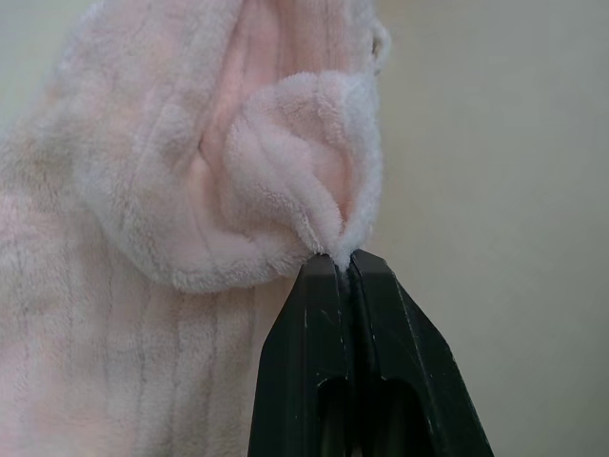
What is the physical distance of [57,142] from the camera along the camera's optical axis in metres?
0.104

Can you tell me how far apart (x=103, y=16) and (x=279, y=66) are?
0.050 m

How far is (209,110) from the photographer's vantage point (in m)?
0.104

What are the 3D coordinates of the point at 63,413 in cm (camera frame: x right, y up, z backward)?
(-6.6, -5.0, -10.1)

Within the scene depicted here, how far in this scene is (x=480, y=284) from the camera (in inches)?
4.12

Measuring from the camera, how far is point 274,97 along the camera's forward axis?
0.101m

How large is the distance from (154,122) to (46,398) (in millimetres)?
82

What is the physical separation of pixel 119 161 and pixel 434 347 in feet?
0.284

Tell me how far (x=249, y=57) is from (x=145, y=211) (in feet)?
0.180

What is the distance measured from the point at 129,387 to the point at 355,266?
70mm

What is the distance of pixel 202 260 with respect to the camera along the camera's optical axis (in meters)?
0.094

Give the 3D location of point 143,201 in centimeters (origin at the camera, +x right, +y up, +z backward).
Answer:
(-4.1, 0.7, -9.4)

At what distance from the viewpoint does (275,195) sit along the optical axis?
0.091 m

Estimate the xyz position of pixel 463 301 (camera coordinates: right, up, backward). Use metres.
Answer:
(0.044, -0.020, -0.104)

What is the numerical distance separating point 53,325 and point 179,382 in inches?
1.74

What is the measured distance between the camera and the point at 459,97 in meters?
0.119

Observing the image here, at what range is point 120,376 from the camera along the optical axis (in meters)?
0.101

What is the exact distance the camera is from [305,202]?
0.089 meters
